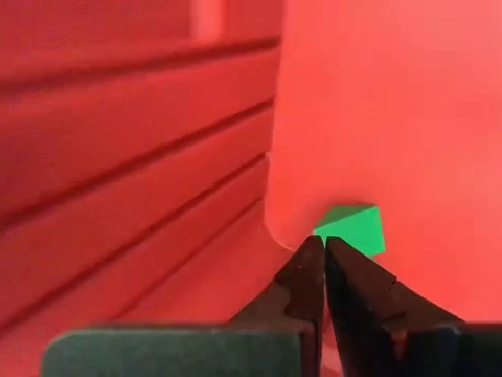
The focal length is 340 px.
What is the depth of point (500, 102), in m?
0.148
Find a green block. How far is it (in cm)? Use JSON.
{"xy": [350, 221], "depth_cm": 18.4}
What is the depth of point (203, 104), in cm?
13.5
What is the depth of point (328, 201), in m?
0.208
